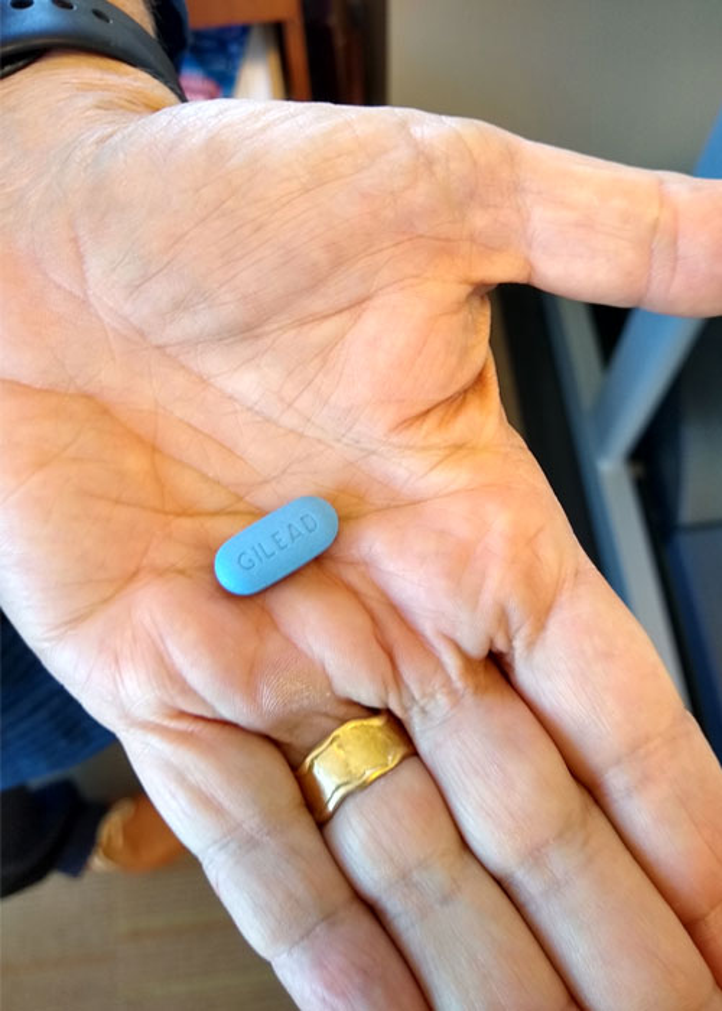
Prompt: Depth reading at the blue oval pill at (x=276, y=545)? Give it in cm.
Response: 19.4 centimetres

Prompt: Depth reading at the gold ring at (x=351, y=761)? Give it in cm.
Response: 19.6 centimetres

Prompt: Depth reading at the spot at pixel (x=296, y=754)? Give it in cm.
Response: 19.8 centimetres

